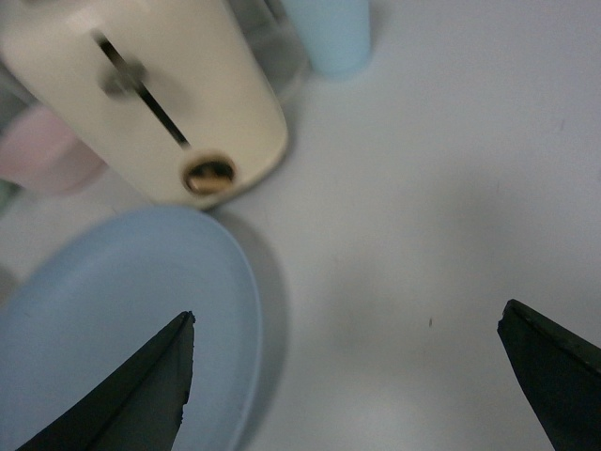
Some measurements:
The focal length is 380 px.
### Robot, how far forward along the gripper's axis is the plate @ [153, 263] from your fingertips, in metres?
0.173

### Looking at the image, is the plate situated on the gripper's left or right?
left

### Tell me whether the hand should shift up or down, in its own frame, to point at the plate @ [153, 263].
down

